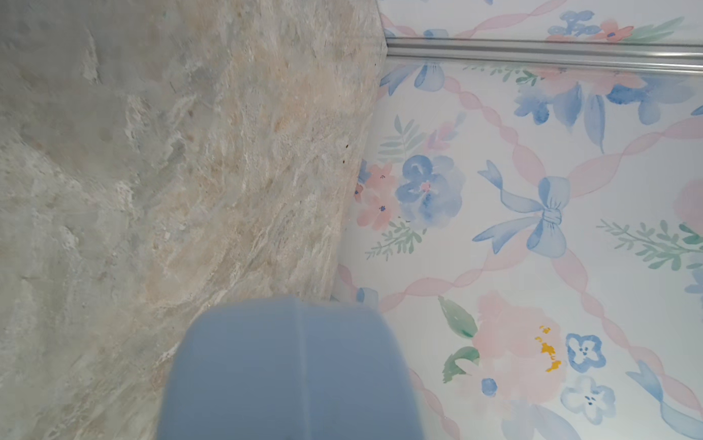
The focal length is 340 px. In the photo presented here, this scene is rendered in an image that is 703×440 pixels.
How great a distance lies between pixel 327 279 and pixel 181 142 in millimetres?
488

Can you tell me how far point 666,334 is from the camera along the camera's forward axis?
65.0 cm

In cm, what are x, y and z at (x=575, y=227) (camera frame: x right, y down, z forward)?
(40.3, 1.1, 69.7)

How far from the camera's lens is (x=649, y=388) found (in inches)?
25.50

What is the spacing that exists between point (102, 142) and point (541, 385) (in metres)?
0.768

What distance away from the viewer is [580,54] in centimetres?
70.3

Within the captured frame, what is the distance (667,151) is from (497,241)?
0.302 meters

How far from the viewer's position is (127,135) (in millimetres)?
195

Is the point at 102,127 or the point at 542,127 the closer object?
the point at 102,127

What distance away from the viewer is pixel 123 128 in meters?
0.191

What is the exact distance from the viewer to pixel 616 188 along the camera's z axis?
0.689m

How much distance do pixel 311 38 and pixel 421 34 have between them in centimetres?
43.3

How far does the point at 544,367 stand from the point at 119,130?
2.479 ft

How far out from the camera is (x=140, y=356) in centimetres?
24.5

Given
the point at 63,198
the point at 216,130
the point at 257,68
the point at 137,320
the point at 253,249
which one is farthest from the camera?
the point at 253,249

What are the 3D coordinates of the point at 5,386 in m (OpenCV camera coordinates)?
(-0.183, 0.083, 0.156)

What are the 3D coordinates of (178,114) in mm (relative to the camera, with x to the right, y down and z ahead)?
(-127, -72, 231)

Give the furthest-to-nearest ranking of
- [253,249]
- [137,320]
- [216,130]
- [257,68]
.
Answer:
[253,249] → [257,68] → [216,130] → [137,320]

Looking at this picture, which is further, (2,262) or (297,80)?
(297,80)

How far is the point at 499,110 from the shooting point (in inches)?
29.55

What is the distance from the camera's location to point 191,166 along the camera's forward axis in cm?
25.5

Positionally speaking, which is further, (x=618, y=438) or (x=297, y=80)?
(x=618, y=438)

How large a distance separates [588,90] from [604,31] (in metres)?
0.094
